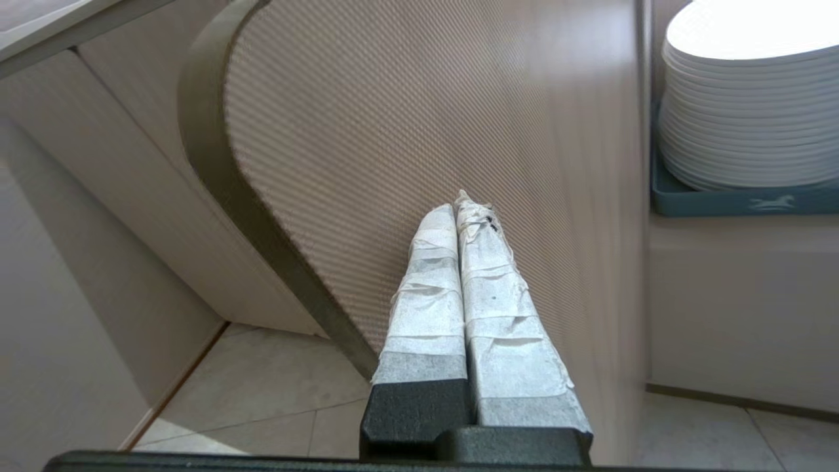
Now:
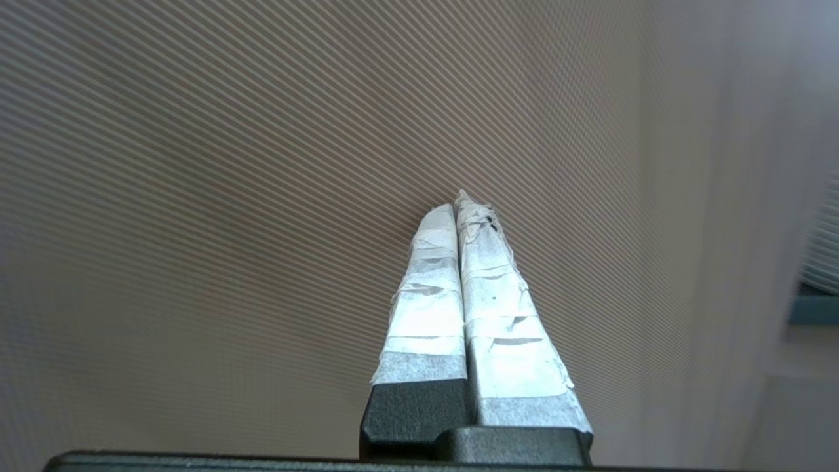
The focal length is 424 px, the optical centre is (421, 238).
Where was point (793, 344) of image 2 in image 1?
[675, 233]
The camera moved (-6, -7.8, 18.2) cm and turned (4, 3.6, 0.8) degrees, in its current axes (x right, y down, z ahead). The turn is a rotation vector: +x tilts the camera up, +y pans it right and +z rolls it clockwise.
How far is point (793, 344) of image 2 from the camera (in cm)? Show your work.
In image 1: (675, 233)
Lens distortion: small
With the camera's turn undone = (675, 233) rotated by (-4, -3.6, -0.8) degrees = (640, 259)
Shift in x = 640 − 793 = -153 px
Pixels from centre = 640 − 421 = 219 px
Depth = (focal length × move right − pixels from centre × move ahead) / shift = (424 × (-6) − 219 × 18.2) / (-153) = (-2544 − 3985.8) / (-153) = -6529.8 / (-153) = 42.7 cm
